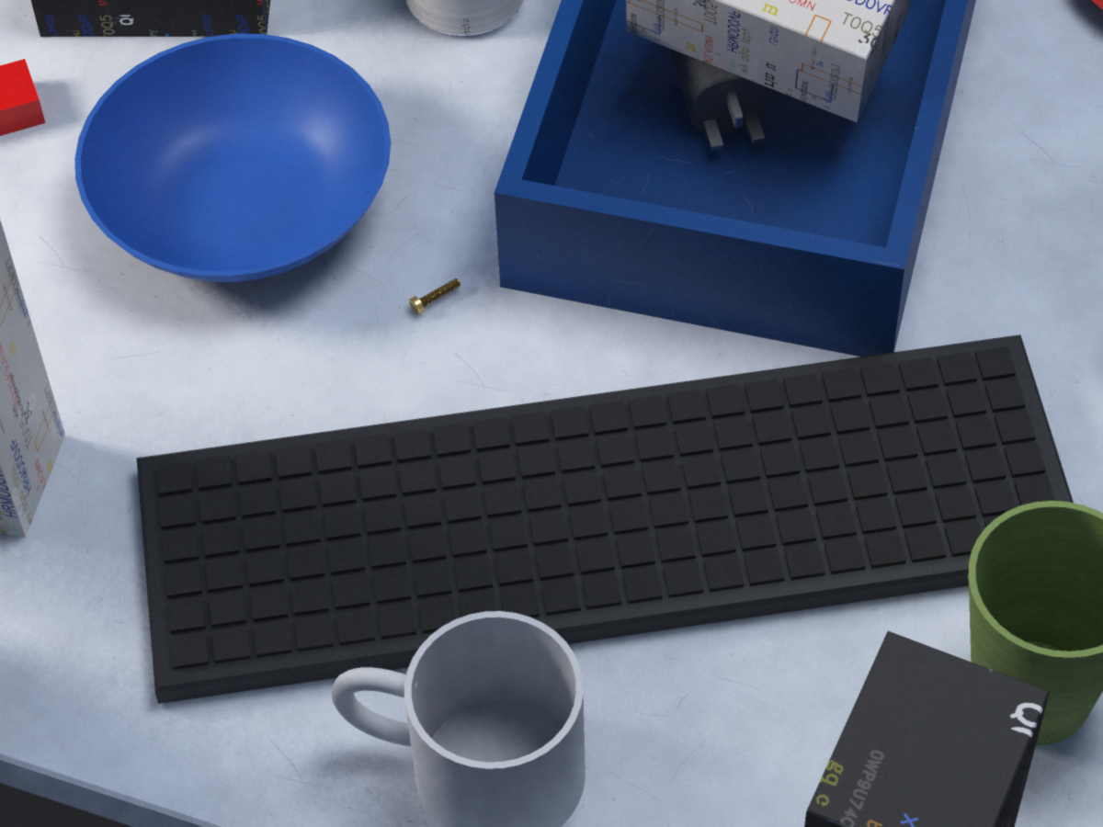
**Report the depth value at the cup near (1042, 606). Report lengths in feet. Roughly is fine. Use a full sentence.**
In camera coordinates, the cup near (1042, 606) has a depth of 4ft.

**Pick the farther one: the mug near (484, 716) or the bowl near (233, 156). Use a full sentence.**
Of the mug near (484, 716) and the bowl near (233, 156), the camera is farther from the bowl.

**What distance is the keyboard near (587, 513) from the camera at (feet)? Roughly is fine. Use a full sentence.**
From the lens, the keyboard near (587, 513) is about 4ft away.

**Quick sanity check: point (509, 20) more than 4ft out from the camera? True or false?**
True.

